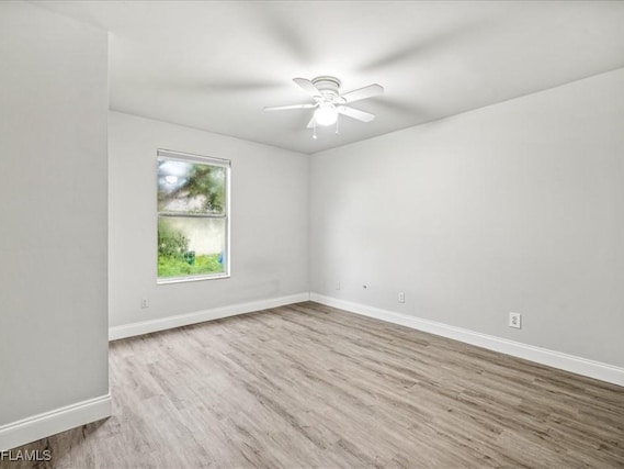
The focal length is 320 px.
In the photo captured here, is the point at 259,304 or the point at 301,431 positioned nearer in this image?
the point at 301,431

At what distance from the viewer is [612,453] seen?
1.71m

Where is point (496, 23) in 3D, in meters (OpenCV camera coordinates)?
(1.14, -1.30, 1.93)

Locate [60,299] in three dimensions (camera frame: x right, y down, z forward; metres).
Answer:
(-1.50, 0.39, 2.01)

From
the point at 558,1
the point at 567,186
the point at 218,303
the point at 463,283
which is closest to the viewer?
the point at 558,1

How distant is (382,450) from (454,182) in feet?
9.15

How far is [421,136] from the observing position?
12.6 feet

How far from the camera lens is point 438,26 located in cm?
197

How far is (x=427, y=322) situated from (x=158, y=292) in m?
3.25

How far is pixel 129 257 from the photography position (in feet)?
12.3

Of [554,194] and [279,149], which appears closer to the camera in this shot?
[554,194]

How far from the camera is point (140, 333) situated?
3.79 metres

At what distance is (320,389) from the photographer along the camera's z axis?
2.48 m

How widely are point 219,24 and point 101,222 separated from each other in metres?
1.46

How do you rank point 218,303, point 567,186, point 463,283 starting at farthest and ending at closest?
point 218,303 → point 463,283 → point 567,186

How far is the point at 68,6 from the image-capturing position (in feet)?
6.32

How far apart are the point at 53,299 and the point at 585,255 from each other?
154 inches

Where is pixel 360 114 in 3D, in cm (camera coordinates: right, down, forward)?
(44, -107, 285)

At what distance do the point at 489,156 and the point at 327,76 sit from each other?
188cm

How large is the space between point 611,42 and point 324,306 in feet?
13.9

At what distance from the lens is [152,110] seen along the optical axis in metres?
3.55

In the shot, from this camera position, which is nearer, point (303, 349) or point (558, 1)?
point (558, 1)

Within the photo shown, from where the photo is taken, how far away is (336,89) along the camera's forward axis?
2.71 meters
